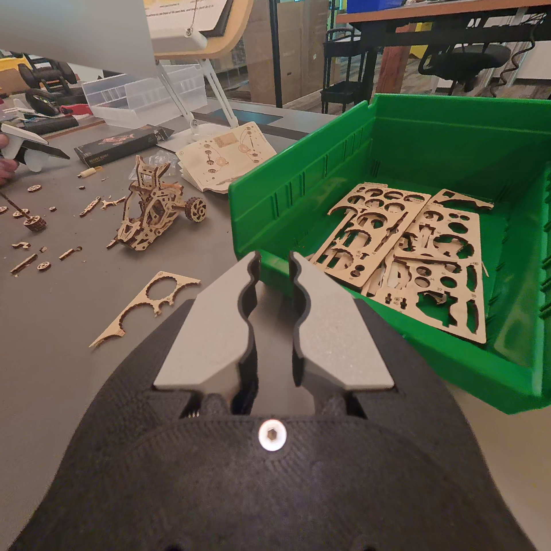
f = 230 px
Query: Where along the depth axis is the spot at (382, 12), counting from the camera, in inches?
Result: 45.5 in
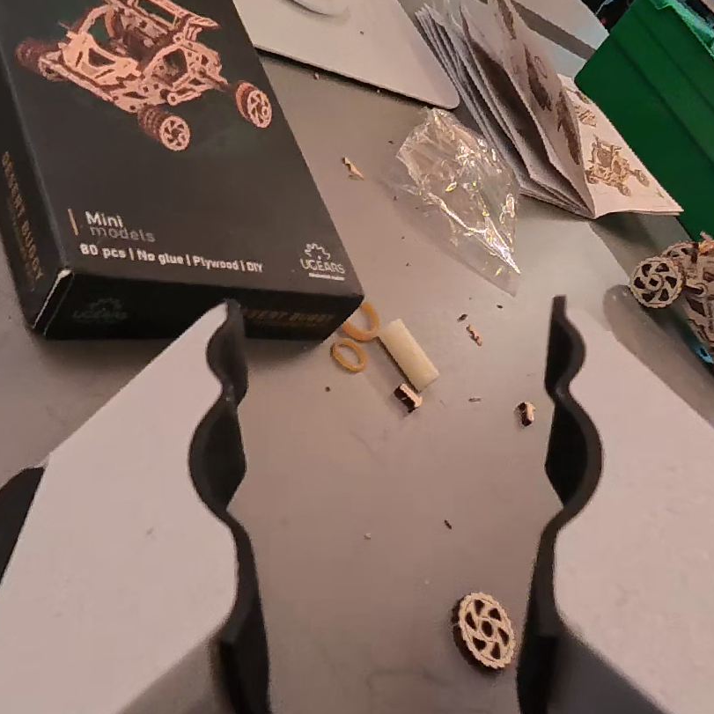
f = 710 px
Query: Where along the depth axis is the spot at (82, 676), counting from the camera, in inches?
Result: 2.6 in
